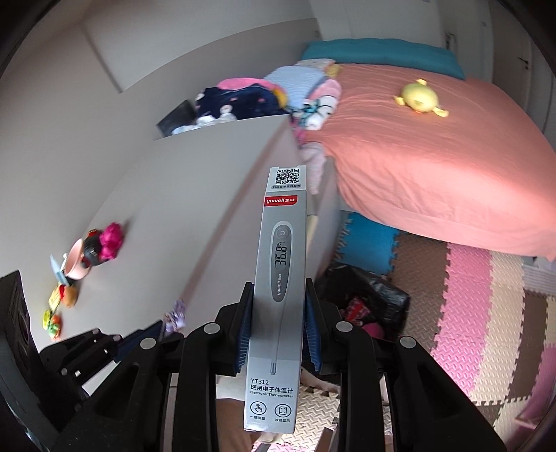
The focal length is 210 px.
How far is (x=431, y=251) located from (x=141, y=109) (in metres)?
1.303

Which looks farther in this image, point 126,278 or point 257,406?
point 126,278

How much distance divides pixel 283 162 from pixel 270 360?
13.75 inches

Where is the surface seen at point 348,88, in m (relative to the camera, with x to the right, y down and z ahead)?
(0.392, -0.810, 0.940)

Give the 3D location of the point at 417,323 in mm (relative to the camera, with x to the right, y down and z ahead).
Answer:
(573, 366, 685)

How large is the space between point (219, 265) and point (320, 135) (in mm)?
672

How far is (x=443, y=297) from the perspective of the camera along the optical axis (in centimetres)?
69.4

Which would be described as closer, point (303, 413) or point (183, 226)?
point (183, 226)

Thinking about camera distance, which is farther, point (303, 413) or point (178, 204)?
point (303, 413)

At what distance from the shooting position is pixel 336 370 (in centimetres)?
6.6

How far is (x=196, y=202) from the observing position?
296 mm

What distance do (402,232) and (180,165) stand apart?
3.210ft

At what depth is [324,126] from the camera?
2.511ft

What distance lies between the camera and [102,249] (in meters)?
0.284

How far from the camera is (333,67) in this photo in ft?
3.629

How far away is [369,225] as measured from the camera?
100.7 cm

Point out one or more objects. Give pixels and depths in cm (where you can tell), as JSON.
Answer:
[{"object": "salmon sheet", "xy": [434, 167], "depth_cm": 56.9}, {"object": "trash bag", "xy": [368, 295], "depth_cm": 69.6}, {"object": "yellow plush", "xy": [420, 97], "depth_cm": 63.4}, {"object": "pink bowl", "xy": [74, 262]}, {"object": "long grey thermometer box", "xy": [278, 289], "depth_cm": 10.5}]

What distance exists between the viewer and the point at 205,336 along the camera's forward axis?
7.2cm
